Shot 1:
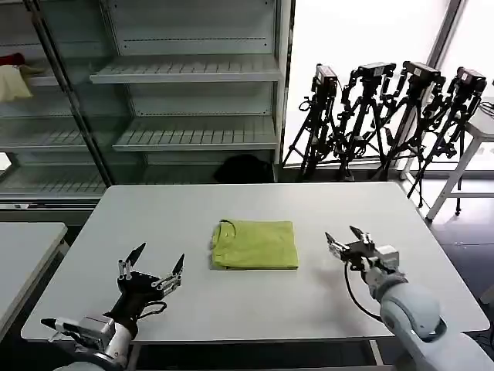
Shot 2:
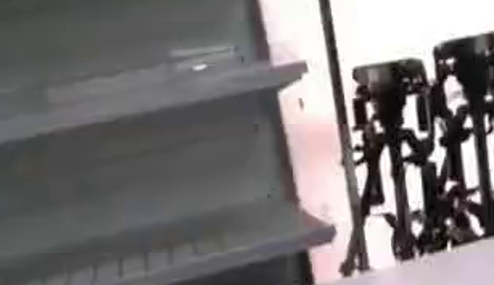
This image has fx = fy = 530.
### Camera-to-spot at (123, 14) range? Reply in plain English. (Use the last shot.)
Its depth is about 4.7 feet.

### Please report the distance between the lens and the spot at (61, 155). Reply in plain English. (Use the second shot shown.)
It's roughly 4.5 feet from the lens.

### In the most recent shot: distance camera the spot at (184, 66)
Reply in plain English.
The camera is 4.8 feet from the spot at (184, 66).

